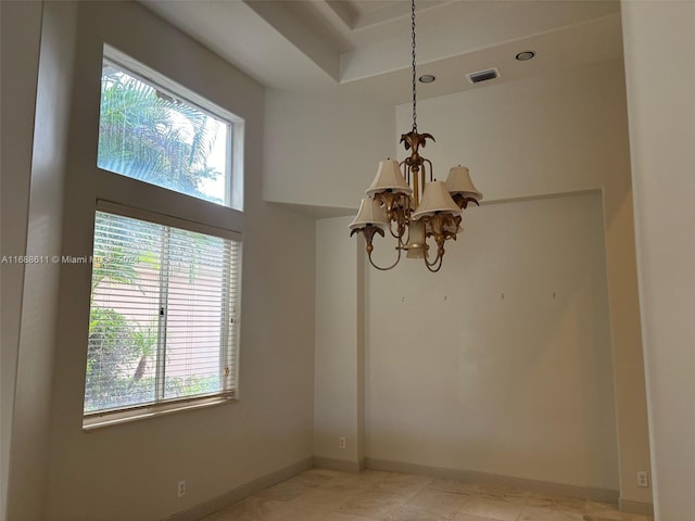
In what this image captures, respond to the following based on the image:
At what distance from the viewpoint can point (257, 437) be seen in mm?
4438

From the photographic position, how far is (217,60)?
4.20 meters

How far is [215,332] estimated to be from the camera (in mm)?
4117

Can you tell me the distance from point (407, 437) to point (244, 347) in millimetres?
1890

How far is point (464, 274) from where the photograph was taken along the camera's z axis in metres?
4.79

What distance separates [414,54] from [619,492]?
389 centimetres

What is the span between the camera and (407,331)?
16.5ft

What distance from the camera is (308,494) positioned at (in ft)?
14.3

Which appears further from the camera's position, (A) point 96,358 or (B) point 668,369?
(A) point 96,358

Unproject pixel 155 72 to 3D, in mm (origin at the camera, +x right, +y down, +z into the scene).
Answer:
(-1400, -1376, 3605)

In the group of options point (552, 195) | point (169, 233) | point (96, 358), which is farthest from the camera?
point (552, 195)

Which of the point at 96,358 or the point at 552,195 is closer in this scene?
the point at 96,358

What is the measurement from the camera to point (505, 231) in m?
4.66

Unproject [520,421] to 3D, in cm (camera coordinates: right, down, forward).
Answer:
(155, 145, 443)

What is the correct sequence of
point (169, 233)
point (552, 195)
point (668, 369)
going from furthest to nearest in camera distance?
point (552, 195), point (169, 233), point (668, 369)

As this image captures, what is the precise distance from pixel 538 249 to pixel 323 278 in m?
2.21

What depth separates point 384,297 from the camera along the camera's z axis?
518cm

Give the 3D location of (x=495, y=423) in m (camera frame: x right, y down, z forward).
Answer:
(1.36, 1.50, 4.52)

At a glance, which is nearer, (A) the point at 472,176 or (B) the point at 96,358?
(B) the point at 96,358

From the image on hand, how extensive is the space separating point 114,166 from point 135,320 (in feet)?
3.43

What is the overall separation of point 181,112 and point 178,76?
0.28 metres

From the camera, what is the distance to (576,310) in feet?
14.2

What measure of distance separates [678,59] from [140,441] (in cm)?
353
